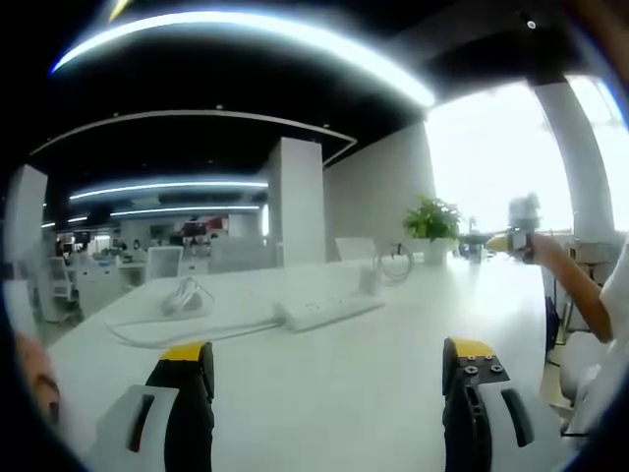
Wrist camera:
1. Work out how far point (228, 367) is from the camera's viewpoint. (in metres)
0.18
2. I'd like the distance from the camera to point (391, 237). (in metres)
2.88
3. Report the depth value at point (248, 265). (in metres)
1.22
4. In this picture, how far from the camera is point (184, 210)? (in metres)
4.00
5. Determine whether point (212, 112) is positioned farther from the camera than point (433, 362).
Yep
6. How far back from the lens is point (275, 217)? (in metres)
3.04
